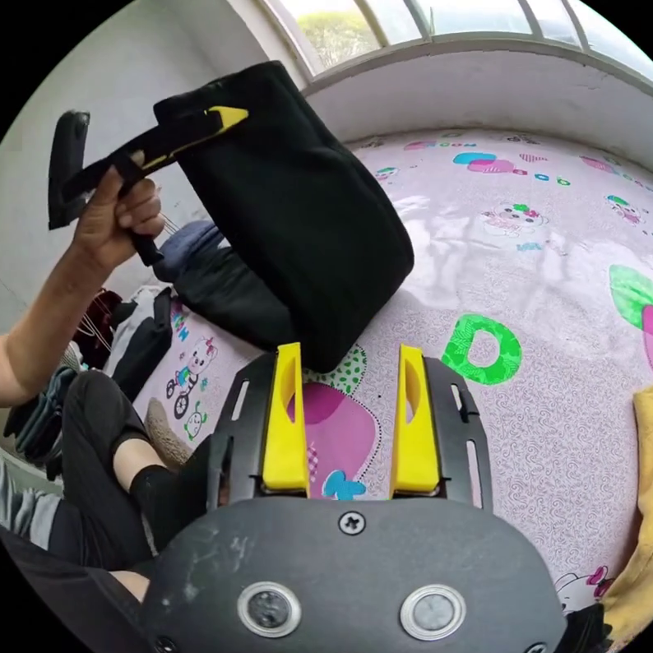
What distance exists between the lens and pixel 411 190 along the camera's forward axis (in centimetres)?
129.0

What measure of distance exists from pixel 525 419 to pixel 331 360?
0.57 metres

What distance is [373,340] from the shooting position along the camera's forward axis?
0.75 m

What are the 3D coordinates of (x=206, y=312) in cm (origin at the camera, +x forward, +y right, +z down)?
(131.5, -72.6, -9.0)

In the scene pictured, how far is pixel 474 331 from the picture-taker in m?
0.61

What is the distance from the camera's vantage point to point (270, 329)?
88.3cm

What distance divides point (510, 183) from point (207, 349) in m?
2.01

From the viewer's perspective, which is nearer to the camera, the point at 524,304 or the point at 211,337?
the point at 524,304

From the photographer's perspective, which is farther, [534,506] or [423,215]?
[423,215]

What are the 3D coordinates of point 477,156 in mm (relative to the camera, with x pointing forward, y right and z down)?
(1314, 1144, -1401)

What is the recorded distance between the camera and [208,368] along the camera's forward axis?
107.8 centimetres

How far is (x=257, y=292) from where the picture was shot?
107.5 centimetres

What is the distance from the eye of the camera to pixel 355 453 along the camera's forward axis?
1.856ft

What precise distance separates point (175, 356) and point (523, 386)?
1730 mm

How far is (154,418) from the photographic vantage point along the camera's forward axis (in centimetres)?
88.7

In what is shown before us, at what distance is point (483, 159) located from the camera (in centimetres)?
125.3

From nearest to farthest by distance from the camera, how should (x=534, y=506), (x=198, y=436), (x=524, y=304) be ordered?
(x=534, y=506), (x=524, y=304), (x=198, y=436)

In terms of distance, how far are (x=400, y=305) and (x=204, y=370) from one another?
979 mm

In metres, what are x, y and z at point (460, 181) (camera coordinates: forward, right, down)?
(1.153, 0.818, -0.948)

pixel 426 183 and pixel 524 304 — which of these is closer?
pixel 524 304

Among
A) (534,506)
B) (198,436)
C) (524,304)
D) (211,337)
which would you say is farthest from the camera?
(211,337)

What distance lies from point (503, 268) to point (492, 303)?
18.9 cm

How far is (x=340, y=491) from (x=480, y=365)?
51.9 centimetres
